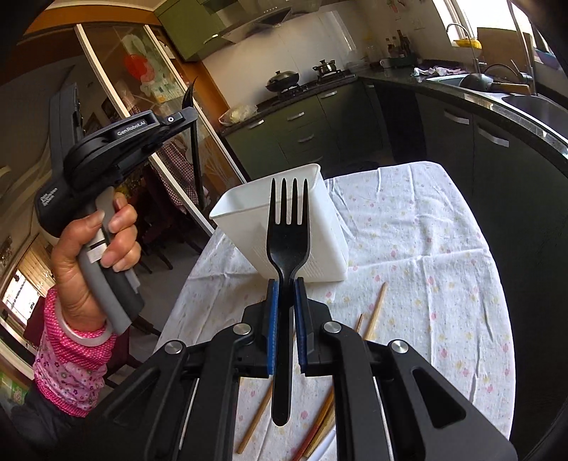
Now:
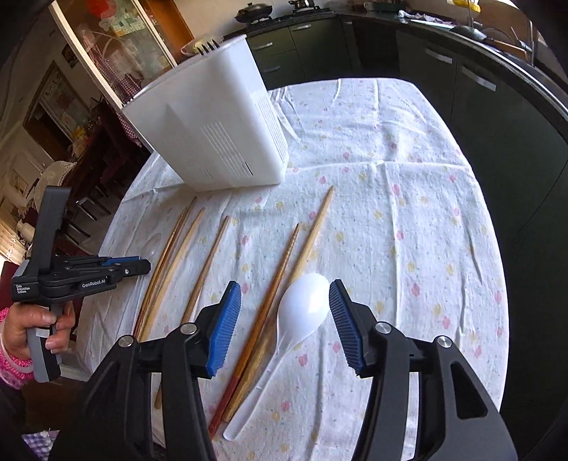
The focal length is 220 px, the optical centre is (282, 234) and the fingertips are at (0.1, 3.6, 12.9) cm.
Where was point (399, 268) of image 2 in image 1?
[433, 340]
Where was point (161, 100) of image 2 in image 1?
[254, 219]
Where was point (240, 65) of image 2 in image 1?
[321, 200]
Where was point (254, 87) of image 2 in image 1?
[329, 213]
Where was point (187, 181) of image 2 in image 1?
[261, 272]
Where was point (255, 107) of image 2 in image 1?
[331, 230]
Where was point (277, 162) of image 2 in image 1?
[343, 267]
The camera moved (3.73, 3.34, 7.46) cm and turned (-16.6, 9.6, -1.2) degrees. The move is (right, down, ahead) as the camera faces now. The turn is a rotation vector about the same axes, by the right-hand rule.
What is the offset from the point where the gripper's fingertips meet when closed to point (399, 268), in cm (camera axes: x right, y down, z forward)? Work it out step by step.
Same point in image 1: (433, 340)
Lens distortion: too large to triangulate
Depth by eye: about 15.2 cm
Right of the camera: about 9.1 cm
Down from the camera: about 2.7 cm
Offset = (right, down, depth) - fingertips = (9.1, 2.7, 15.2) - (0.1, 3.6, 12.9) = (9.0, -0.9, 2.3) cm
If I closed now, would that point be between the fingertips? no
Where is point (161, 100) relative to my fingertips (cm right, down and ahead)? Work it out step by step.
Same point in image 1: (254, 219)
Lens distortion: too large to triangulate
Depth by eye: about 14.3 cm
Right of the camera: about -10.5 cm
Down from the camera: about -11.7 cm
Offset = (right, down, depth) - fingertips = (-10.5, -11.7, 14.3) - (0.1, 3.6, 12.9) = (-10.6, -15.3, 1.4) cm
If I closed now, would that point be between the fingertips? no
